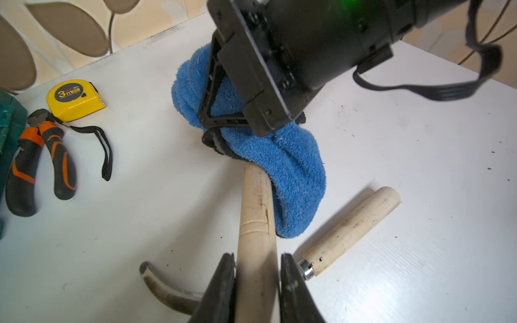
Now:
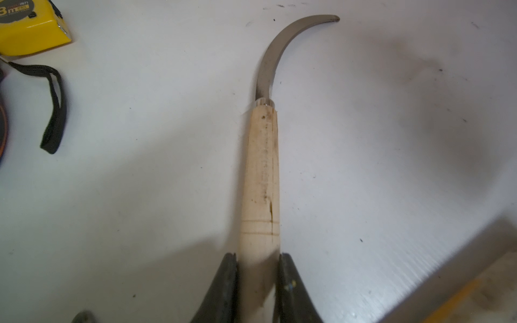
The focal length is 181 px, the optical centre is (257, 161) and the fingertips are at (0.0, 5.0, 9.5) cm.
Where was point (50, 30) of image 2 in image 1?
[94, 103]
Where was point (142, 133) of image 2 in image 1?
[163, 162]
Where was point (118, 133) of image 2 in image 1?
[148, 163]
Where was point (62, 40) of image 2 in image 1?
[99, 107]
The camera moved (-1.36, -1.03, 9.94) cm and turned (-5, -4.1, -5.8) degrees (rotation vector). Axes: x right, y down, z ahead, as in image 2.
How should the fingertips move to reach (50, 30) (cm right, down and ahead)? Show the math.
In image 1: (94, 103)
Lens distortion: small
With the camera's turn undone = (94, 103) rotated by (5, 4.1, 5.8) degrees = (118, 74)
Parallax in x = 118 − 50 = 68 px
Pixels from centre = 118 − 257 = -139 px
Depth = (focal length × move right − pixels from centre × move ahead) ÷ parallax = (181 × (-1.36) − (-139) × 9.94) ÷ 68 = (-246.16 − (-1381.66)) ÷ 68 = 1135.5 ÷ 68 = 16.7 cm
Right of the camera ≈ -19.1 cm
Down from the camera ≈ -11.3 cm
Offset = (right, down, depth) − fingertips = (-19.1, -11.3, 16.7) − (0.0, 5.0, 9.5) = (-19.1, -16.3, 7.2) cm
Between the fingers? no
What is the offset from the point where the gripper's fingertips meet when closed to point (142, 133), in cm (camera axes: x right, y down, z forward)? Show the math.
In image 1: (163, 162)
Lens distortion: small
With the camera's turn undone = (163, 162) rotated by (5, 4.1, 5.8) degrees = (180, 138)
Parallax in x = 180 − 142 = 38 px
Pixels from centre = 180 − 257 = -77 px
Depth = (focal length × move right − pixels from centre × move ahead) ÷ parallax = (181 × (-1.36) − (-77) × 9.94) ÷ 38 = (-246.16 − (-765.38)) ÷ 38 = 519.22 ÷ 38 = 13.7 cm
Right of the camera ≈ -8.8 cm
Down from the camera ≈ -1.9 cm
Offset = (right, down, depth) − fingertips = (-8.8, -1.9, 13.7) − (0.0, 5.0, 9.5) = (-8.8, -6.9, 4.2) cm
Between the fingers? no
